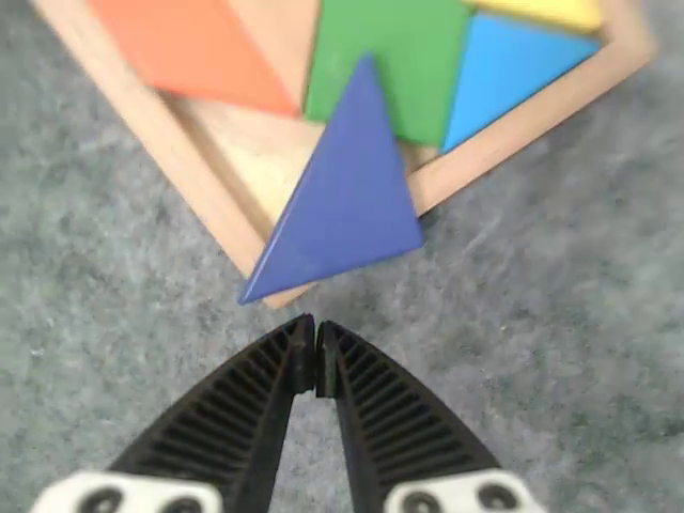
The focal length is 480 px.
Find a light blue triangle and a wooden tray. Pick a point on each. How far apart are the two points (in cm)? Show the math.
Light blue triangle: pixel (513, 64), depth: about 12.3 cm
Wooden tray: pixel (151, 119), depth: about 11.9 cm
Difference in the image plane: about 9.1 cm
Depth difference = 12.3 - 11.9 = 0.4 cm
Distance = sqrt(difference in the image plane^2 + depth difference^2) = sqrt(9.1^2 + 0.4^2) = 9.1 cm
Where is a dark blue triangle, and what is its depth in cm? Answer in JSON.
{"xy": [342, 204], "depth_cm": 11.9}
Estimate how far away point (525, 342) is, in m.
0.147
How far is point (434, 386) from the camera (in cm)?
14.7
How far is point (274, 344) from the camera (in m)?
0.113
